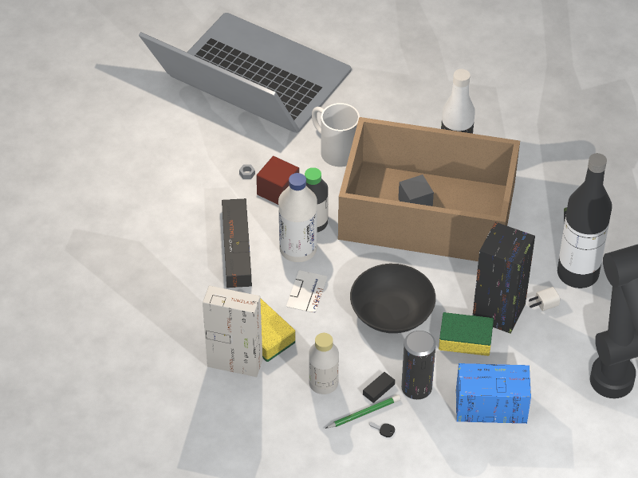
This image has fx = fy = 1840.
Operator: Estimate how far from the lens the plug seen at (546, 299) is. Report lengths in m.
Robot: About 3.25 m
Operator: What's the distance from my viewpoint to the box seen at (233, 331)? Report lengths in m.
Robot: About 3.09 m
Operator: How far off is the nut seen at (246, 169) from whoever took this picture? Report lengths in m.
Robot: About 3.48 m
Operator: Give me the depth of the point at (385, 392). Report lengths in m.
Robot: About 3.15 m
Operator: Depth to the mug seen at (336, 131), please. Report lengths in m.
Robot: About 3.41 m
